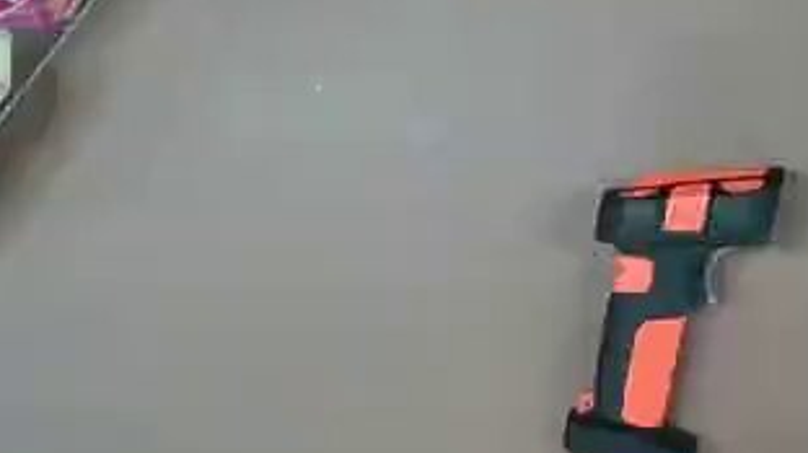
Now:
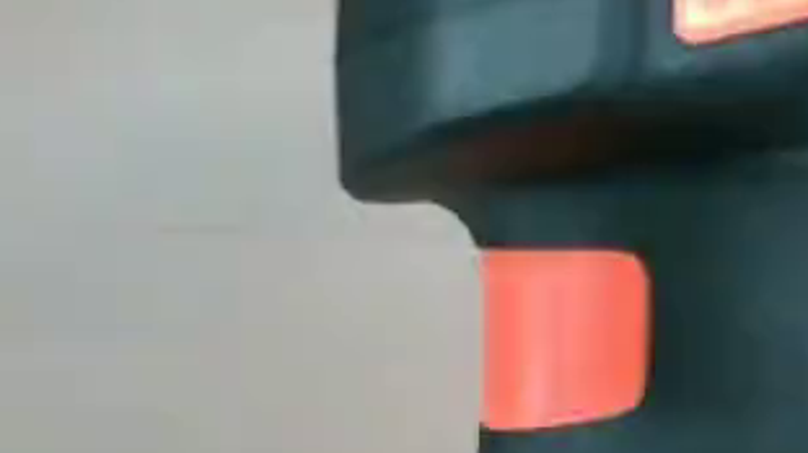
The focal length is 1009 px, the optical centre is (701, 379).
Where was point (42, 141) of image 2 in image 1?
[354, 98]
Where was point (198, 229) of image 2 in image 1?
[447, 153]
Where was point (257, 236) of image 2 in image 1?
[483, 158]
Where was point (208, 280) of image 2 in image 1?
[451, 185]
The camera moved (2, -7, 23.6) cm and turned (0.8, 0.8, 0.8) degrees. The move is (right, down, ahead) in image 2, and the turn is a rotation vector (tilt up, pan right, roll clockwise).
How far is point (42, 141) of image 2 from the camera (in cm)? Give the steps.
In image 1: (354, 98)
Lens distortion: too large to triangulate
Depth by eye ≈ 35.9 cm
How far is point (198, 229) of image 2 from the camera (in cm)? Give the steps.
In image 1: (447, 153)
Lens distortion: small
Corrected for the turn = (447, 153) rotated by (-0.8, -0.8, -0.8) degrees = (430, 171)
Shift in x = 430 − 198 = 232 px
Pixels from centre = 430 − 701 = -271 px
Depth = (focal length × move right − pixels from centre × move ahead) / shift = (1009 × 2 − (-271) × 23.6) / 232 = (2018 − (-6395.6)) / 232 = 8413.6 / 232 = 36.3 cm
